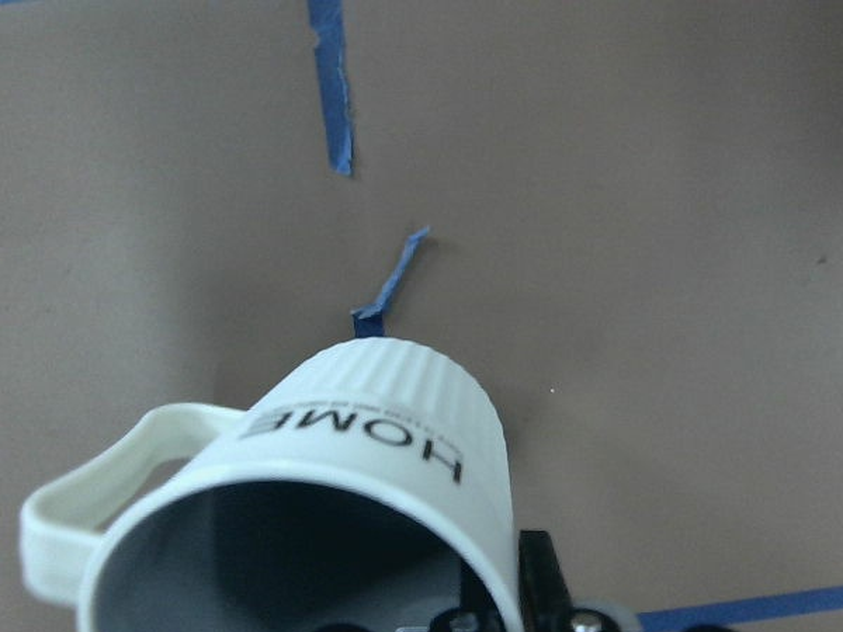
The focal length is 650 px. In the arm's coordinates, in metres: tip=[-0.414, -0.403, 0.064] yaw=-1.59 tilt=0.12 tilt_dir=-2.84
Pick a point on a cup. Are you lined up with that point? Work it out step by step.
Cup: at (329, 504)
Spot straight below the gripper: (481, 462)
Offset right in the picture ≈ -0.050 m
Offset up in the picture ≈ -0.005 m
Picture right, in the arm's axes = (cos(yaw), sin(yaw)) = (cos(-1.59), sin(-1.59)) = (-0.019, -1.000)
Picture up, in the arm's axes = (-sin(yaw), cos(yaw)) = (1.000, -0.019)
Move = offset right * picture right + offset up * picture up = -0.050 * (-0.019, -1.000) + (-0.005) * (1.000, -0.019) = (-0.004, 0.050) m
Target = tip + move = (-0.414, -0.403) + (-0.004, 0.050) = (-0.418, -0.353) m
Distance to move = sqrt((-0.004)^2 + 0.050^2) = 0.050 m
Lined up (within 0.02 m)? 0.050 >= 0.02, so no
